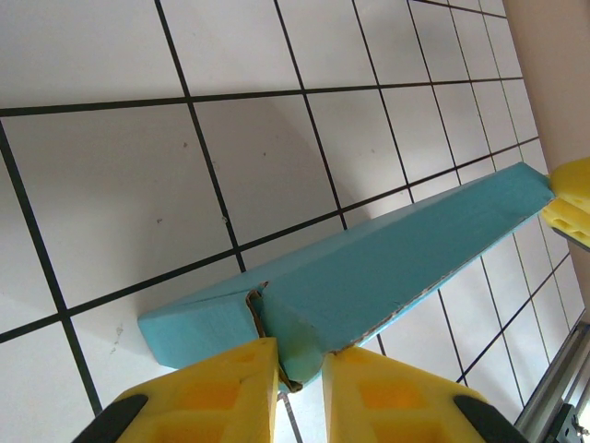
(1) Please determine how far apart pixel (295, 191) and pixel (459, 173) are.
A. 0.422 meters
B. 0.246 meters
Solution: B
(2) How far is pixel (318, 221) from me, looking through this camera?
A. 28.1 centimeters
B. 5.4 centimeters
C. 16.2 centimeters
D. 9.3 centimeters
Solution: A
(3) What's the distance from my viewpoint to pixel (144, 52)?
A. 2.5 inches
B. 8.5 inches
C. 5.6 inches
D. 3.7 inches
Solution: B
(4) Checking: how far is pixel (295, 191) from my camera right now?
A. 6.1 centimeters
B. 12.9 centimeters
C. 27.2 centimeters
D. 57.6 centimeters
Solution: C
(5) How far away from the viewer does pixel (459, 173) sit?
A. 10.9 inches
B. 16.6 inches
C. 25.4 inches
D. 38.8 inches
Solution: B
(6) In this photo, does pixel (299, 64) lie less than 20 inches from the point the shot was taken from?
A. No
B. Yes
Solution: B
